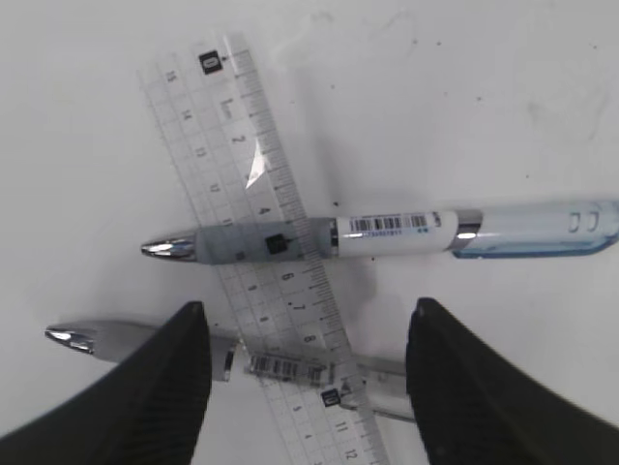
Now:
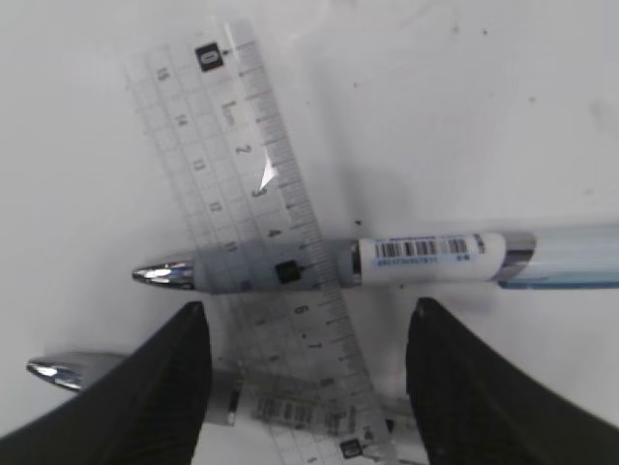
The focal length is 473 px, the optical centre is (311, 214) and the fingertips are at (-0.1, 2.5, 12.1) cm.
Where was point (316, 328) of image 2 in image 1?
[300, 292]
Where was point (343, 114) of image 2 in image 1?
[323, 110]
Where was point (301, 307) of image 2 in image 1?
[287, 274]
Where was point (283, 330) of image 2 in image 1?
[272, 294]
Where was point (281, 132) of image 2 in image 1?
[270, 125]
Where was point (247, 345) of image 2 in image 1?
[241, 307]
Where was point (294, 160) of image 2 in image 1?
[281, 148]
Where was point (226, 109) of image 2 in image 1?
[224, 106]
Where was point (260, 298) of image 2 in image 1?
[252, 267]
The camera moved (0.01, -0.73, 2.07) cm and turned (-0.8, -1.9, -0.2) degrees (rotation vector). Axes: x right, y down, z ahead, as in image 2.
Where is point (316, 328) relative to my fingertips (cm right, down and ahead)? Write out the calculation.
Same point in image 1: (300, 292)
Lens distortion: small
Without the rotation = (300, 292) rotated by (0.8, 1.9, 0.2) degrees = (315, 285)
Parallax in y = 285 - 328 = -43 px
Pixels from centre = 285 - 214 = 71 px
Depth = (focal length * move down - pixels from centre * move ahead) / parallax = (473 * (-0.73) - 71 * 2.07) / (-43) = (-345.29 - 146.97) / (-43) = -492.26 / (-43) = 11.4 cm
Right of the camera = (x - centre x) * depth / focal length = (316 - 311) * 11.4 / 473 = 0.1 cm
Down from the camera = (y - centre y) * depth / focal length = (328 - 214) * 11.4 / 473 = 2.7 cm
Offset = (right, down, depth) - fingertips = (0.1, 2.7, 11.4) - (-0.1, 2.5, 12.1) = (0.2, 0.2, -0.7) cm
If I closed now, would that point be between the fingertips? yes
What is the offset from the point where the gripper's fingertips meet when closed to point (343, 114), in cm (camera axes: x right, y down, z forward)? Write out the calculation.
Same point in image 1: (323, 110)
Lens distortion: small
Without the rotation = (323, 110) rotated by (0.8, 1.9, 0.2) degrees = (339, 103)
Parallax in y = 103 - 114 = -11 px
Pixels from centre = 103 - 214 = -111 px
Depth = (focal length * move down - pixels from centre * move ahead) / parallax = (473 * (-0.73) - (-111) * 2.07) / (-11) = (-345.29 - (-229.77)) / (-11) = -115.52 / (-11) = 10.5 cm
Right of the camera = (x - centre x) * depth / focal length = (343 - 311) * 10.5 / 473 = 0.7 cm
Down from the camera = (y - centre y) * depth / focal length = (114 - 214) * 10.5 / 473 = -2.2 cm
Offset = (right, down, depth) - fingertips = (0.7, -2.2, 10.5) - (-0.1, 2.5, 12.1) = (0.8, -4.7, -1.6) cm
If I closed now, would that point be between the fingertips? no
